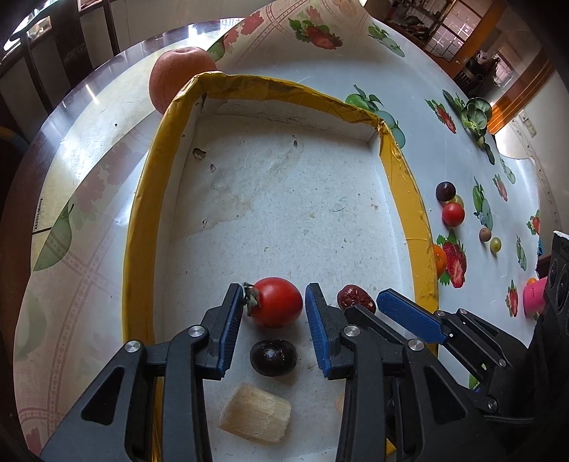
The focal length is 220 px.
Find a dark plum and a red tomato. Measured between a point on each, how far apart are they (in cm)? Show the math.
Dark plum: at (273, 357), depth ~ 10.6 cm
Red tomato: at (276, 302), depth ~ 10.4 cm
Offset across the image ~ 3.4 cm
Depth offset = 10.6 - 10.4 = 0.2 cm
Straight-line distance = sqrt(offset across the image**2 + depth offset**2) = sqrt(3.4**2 + 0.2**2) = 3.4 cm
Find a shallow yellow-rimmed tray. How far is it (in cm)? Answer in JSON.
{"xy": [142, 227], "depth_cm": 9.4}
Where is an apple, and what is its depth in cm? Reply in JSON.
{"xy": [180, 80], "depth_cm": 14.0}
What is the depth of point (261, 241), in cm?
14.9
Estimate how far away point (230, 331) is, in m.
0.082
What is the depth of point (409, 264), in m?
0.154
